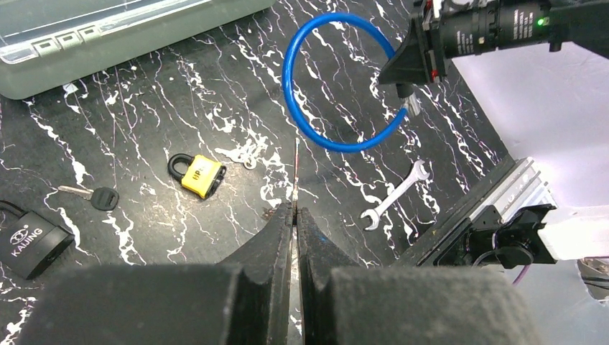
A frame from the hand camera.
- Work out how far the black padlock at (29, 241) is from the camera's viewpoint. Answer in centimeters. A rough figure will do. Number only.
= 31
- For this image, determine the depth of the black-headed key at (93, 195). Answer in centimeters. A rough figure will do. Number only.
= 36
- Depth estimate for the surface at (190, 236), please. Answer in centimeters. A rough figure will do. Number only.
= 40
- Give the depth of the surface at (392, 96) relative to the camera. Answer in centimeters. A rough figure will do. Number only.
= 59
